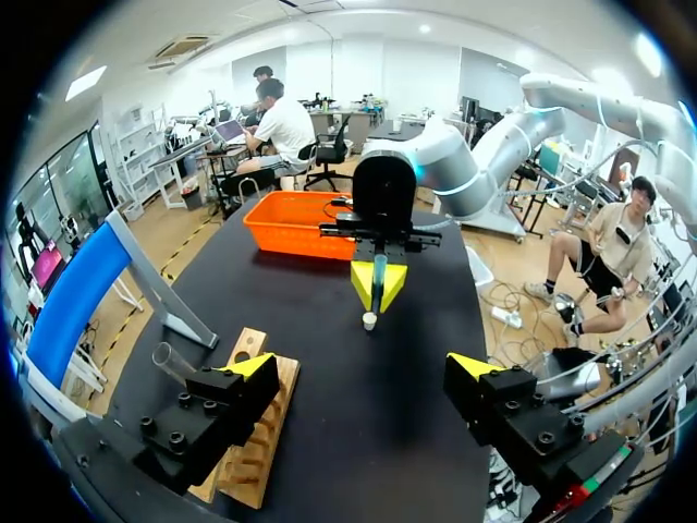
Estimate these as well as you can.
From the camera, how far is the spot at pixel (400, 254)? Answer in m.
0.22 m.
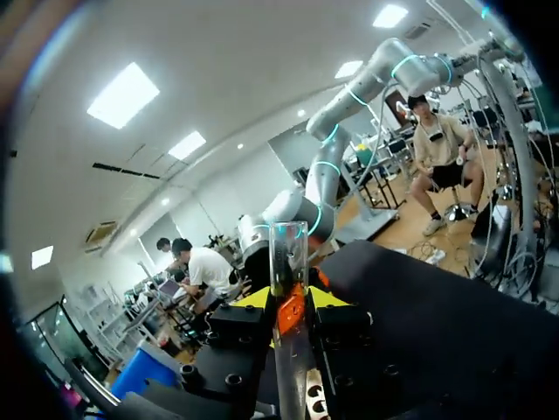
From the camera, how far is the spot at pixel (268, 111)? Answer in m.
3.41 m.
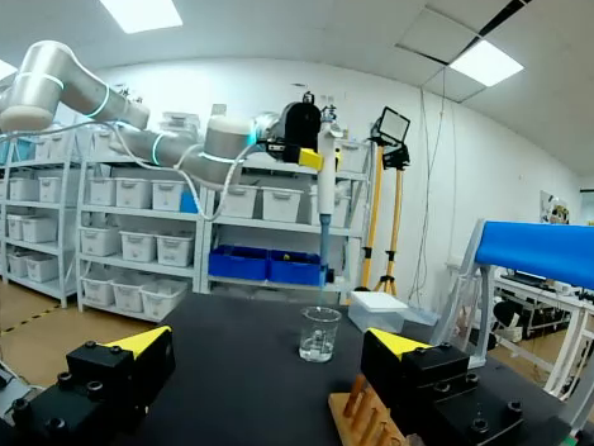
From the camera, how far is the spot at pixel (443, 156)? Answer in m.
2.59 m.
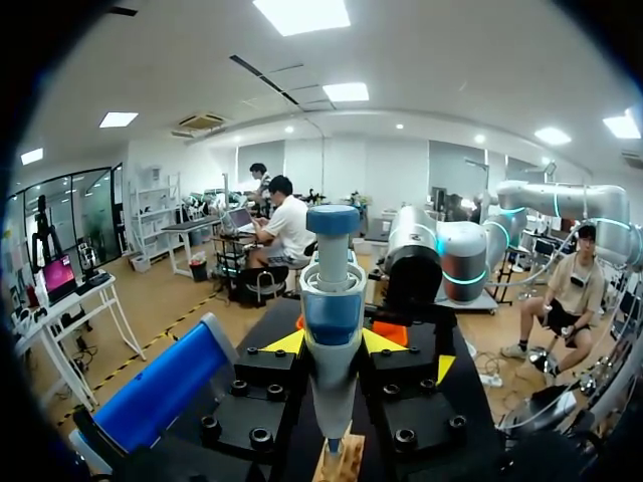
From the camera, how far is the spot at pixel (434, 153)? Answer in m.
4.50 m.
